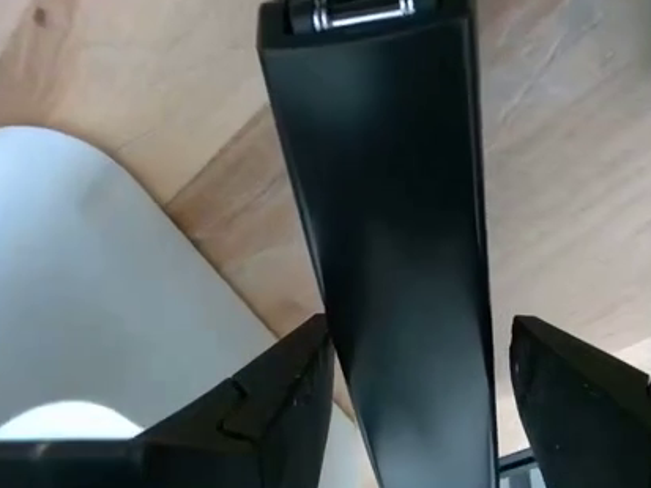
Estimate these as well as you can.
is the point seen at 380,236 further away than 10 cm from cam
no

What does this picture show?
A close view of a long black object between the dark fingers of a gripper, over a pale wooden surface with a white item on the left.

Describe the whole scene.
A long, glossy black object with a shiny metal part at its top end lies between two dark gripper fingers. Beneath it is a light wooden surface with visible grain. A flat white item with a rounded corner lies on the left, with a bright patch near the bottom.

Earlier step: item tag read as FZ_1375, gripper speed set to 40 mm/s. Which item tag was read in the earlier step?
FZ_1375

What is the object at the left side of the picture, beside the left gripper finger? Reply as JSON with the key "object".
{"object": "flat white item with a rounded corner"}

